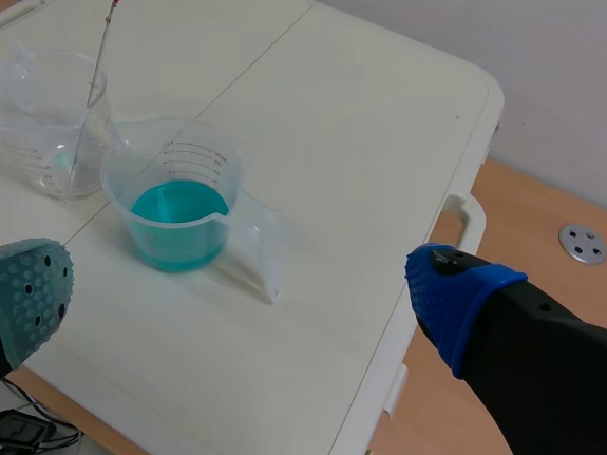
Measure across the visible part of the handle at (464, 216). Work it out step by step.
Actual size: about 5.9 cm
Edges: (457, 194), (476, 250)
Size in the image = sqrt((476 - 457)^2 + (250 - 194)^2) = 59 px
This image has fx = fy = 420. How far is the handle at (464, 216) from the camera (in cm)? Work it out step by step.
Depth = focal length * actual size / size in the image = 420 * 5.9 / 59 = 42.0 cm
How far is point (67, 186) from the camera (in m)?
0.341
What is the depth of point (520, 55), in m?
0.604
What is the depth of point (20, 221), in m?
0.342
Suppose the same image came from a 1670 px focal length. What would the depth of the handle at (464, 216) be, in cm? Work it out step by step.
Depth = focal length * actual size / size in the image = 1670 * 5.9 / 59 = 167.0 cm
